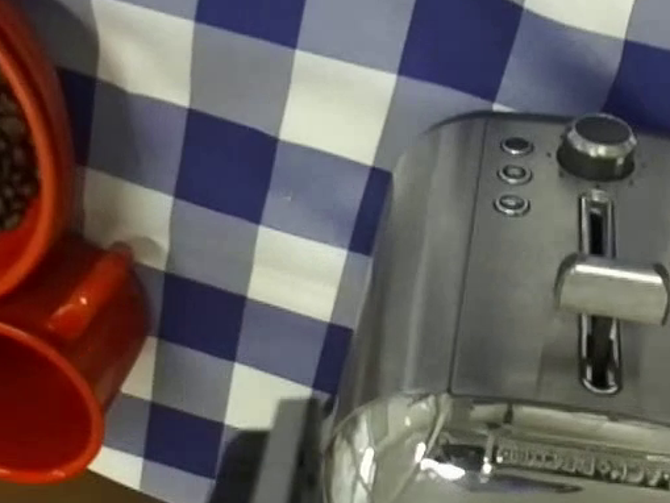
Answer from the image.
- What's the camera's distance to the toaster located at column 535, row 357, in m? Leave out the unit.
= 0.261
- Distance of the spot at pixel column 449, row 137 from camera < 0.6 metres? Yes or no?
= Yes.
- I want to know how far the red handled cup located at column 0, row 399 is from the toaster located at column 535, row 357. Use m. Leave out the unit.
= 0.290
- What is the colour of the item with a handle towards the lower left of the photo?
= Bright orange-red
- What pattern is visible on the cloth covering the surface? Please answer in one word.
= Checked
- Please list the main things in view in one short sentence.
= A metallic toaster, a mug and a container of dark beans are in view on a tablecloth.
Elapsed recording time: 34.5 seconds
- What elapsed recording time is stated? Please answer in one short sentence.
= The stated elapsed recording time is 34.5 seconds.
